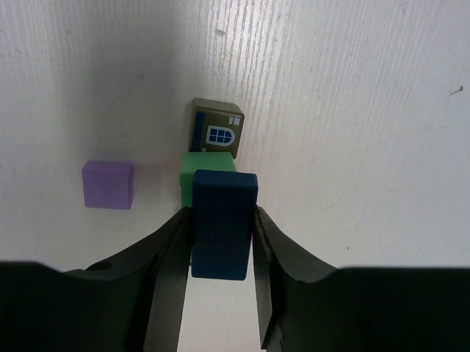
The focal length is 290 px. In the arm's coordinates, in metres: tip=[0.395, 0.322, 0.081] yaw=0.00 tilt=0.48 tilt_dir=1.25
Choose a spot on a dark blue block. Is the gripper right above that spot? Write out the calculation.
Dark blue block: at (222, 228)
Where the gripper would land: (223, 212)
Offset right in the picture ≈ -0.001 m
Offset up in the picture ≈ -0.003 m
Picture right, in the arm's axes = (cos(yaw), sin(yaw)) = (cos(0.00), sin(0.00)) = (1.000, 0.000)
Picture up, in the arm's axes = (-sin(yaw), cos(yaw)) = (0.000, 1.000)
Move = offset right · picture right + offset up · picture up = -0.001 · (1.000, 0.000) + (-0.003) · (0.000, 1.000) = (-0.001, -0.003) m
New position = tip + move = (0.395, 0.322) + (-0.001, -0.003) = (0.394, 0.319) m
Distance to move = √((-0.001)² + (-0.003)²) = 0.003 m
Lined up (within 0.02 m)? 0.003 < 0.02, so yes
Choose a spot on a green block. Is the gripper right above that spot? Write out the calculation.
Green block: at (203, 161)
Where the gripper would land: (223, 212)
Offset right in the picture ≈ -0.008 m
Offset up in the picture ≈ 0.020 m
Picture right, in the arm's axes = (cos(yaw), sin(yaw)) = (cos(0.00), sin(0.00)) = (1.000, 0.000)
Picture up, in the arm's axes = (-sin(yaw), cos(yaw)) = (0.000, 1.000)
Move = offset right · picture right + offset up · picture up = -0.008 · (1.000, 0.000) + 0.020 · (0.000, 1.000) = (-0.008, 0.020) m
New position = tip + move = (0.395, 0.322) + (-0.008, 0.020) = (0.387, 0.342) m
Distance to move = √((-0.008)² + 0.020²) = 0.022 m
Lined up (within 0.02 m)? 0.022 ≥ 0.02, so no
